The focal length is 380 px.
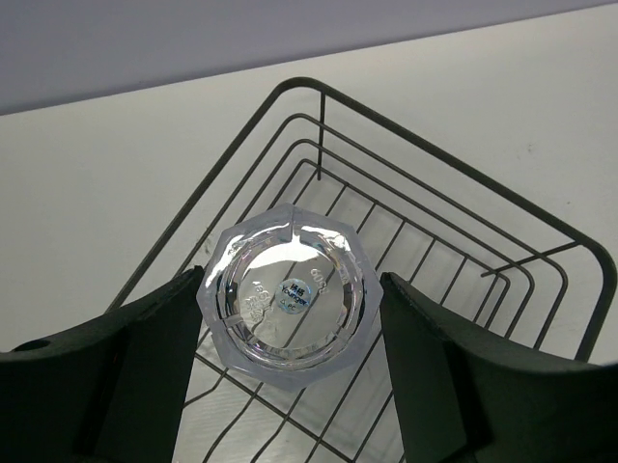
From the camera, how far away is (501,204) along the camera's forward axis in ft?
1.171

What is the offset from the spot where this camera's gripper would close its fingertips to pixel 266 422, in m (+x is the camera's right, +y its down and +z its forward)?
(-0.029, 0.141, 0.165)

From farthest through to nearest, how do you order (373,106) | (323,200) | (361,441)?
(373,106)
(323,200)
(361,441)

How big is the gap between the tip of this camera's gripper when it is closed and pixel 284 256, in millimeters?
14

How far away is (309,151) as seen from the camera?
1.208 feet

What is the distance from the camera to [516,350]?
75mm

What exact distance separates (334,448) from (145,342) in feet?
0.882

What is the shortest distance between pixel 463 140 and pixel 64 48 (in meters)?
0.377

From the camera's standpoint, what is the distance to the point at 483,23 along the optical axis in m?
0.400

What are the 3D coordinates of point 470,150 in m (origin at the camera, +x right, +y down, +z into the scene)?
(0.160, -0.082, 0.370)

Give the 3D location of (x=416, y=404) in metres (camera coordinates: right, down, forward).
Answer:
(0.030, 0.046, 0.102)

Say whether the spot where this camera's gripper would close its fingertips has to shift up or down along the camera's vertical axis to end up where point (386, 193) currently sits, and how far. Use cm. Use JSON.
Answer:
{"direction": "up", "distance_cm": 5.6}

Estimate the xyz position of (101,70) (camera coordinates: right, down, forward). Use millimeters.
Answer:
(-199, -158, 362)

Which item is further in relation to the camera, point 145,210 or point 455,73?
point 455,73

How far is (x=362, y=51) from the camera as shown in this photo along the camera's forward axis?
15.63 inches

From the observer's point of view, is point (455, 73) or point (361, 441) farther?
point (455, 73)

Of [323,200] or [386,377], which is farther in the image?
[323,200]

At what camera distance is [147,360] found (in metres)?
0.094

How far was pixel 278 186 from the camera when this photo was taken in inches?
14.15

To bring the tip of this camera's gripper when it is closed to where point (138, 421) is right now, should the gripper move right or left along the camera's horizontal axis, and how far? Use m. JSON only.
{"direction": "left", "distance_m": 0.035}

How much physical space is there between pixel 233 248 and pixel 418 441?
0.086 metres

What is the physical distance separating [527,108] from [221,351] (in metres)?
0.391

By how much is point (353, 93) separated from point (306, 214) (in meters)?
0.285

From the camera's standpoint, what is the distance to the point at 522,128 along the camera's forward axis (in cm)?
37.4

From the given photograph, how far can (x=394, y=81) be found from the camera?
15.29 inches

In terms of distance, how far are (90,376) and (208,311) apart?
2.63 inches

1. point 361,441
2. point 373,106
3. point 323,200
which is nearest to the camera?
point 361,441
